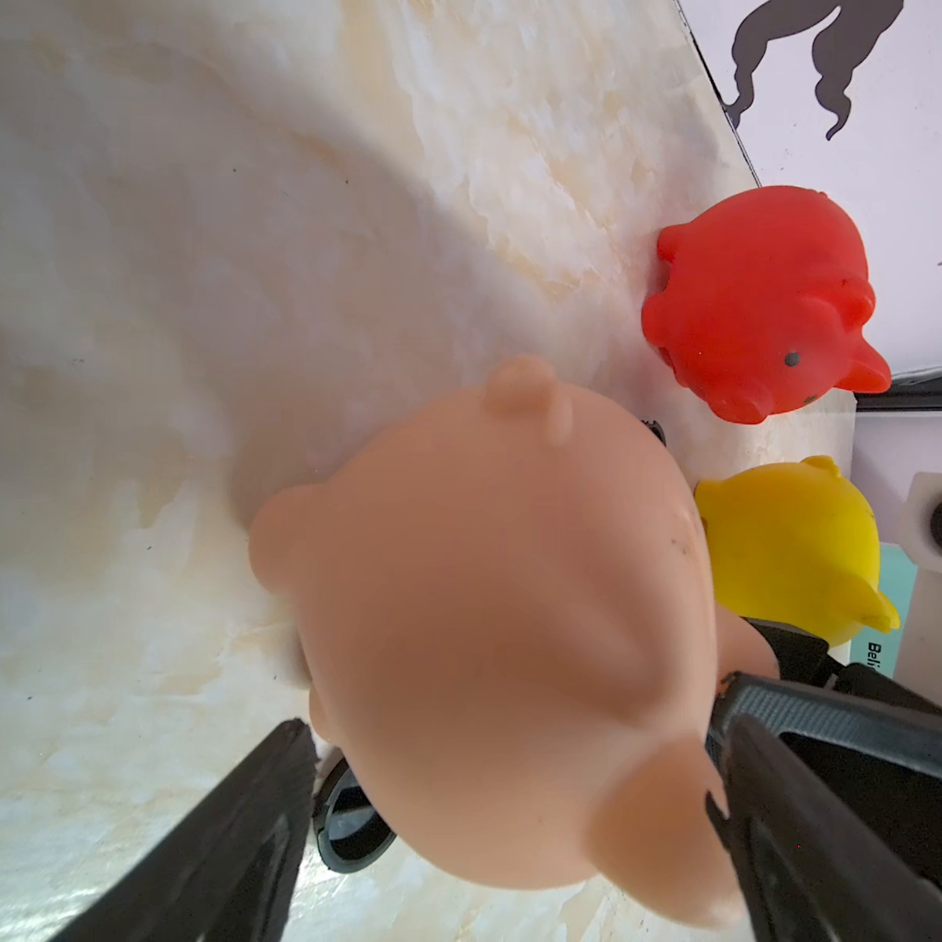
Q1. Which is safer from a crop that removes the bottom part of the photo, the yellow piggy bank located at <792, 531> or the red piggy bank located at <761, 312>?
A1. the red piggy bank

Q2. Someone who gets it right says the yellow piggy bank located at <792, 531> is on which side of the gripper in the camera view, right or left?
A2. right

